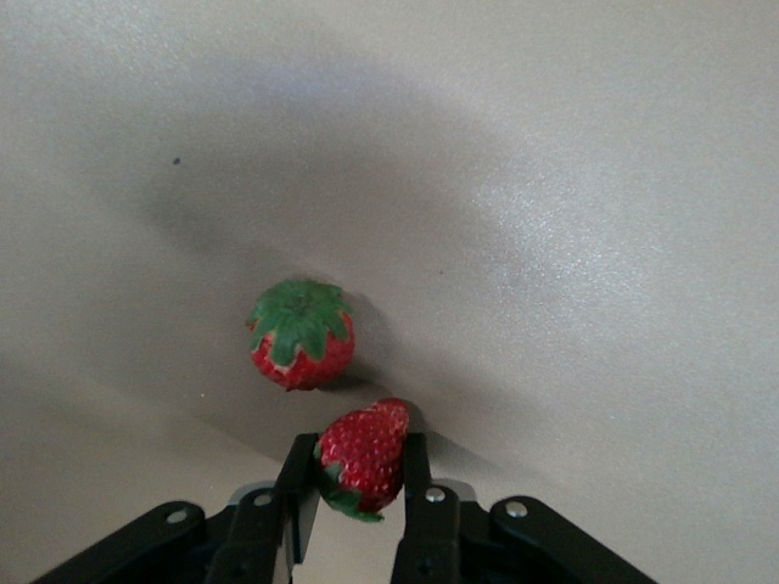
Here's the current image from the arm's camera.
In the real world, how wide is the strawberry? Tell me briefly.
Around 2.6 centimeters across.
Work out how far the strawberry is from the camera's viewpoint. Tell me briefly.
13.5 centimeters from the camera.
